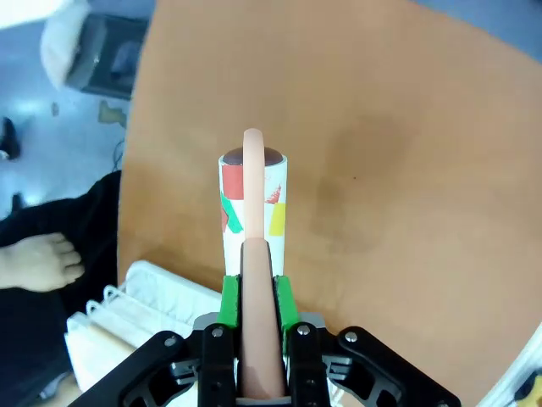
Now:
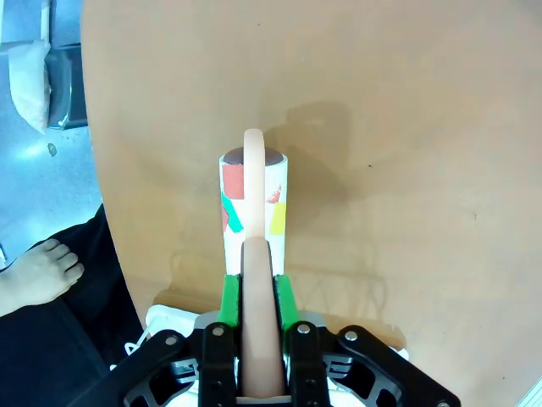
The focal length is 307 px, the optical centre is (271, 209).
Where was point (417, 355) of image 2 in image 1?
hidden
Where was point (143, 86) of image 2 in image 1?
[190, 69]
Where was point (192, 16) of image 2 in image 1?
[248, 26]
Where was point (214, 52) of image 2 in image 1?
[258, 58]
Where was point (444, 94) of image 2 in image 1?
[425, 132]
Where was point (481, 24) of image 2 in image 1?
[466, 85]
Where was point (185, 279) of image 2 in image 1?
[175, 243]
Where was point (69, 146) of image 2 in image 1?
[71, 110]
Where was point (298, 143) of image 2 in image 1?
[305, 145]
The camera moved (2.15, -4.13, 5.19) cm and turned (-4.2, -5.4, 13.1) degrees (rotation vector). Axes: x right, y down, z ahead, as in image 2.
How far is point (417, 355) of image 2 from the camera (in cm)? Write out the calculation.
Same point in image 1: hidden, so can't triangulate
Depth ≈ 29.6 cm
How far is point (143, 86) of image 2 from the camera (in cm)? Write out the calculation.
Same point in image 1: (190, 69)
Lens distortion: too large to triangulate
Depth ≈ 24.5 cm
